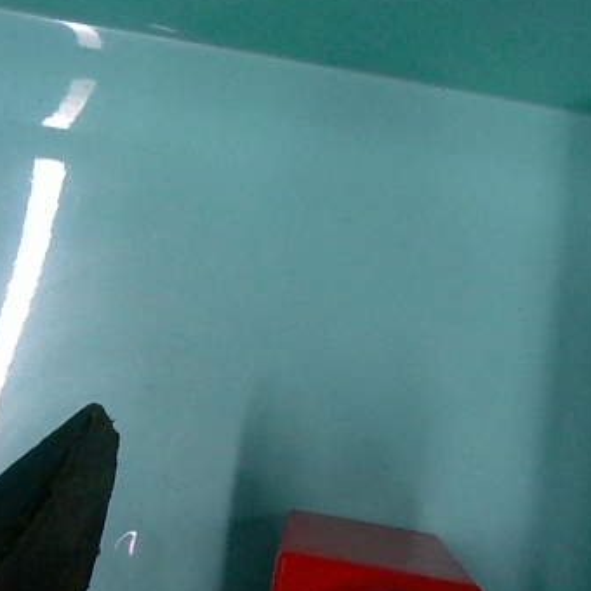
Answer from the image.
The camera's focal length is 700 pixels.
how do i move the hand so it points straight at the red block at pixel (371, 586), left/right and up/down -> 3 millimeters left and 20 millimeters down
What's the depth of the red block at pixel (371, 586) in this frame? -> 100 millimeters
